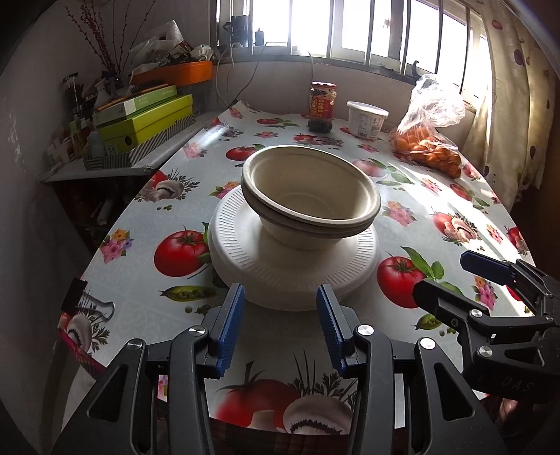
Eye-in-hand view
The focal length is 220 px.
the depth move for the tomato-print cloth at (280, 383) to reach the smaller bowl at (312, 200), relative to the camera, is farther
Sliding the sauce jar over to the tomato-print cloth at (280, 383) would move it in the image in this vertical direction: down.
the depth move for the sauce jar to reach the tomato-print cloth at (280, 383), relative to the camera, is closer
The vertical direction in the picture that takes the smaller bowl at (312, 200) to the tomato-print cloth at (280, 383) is down.
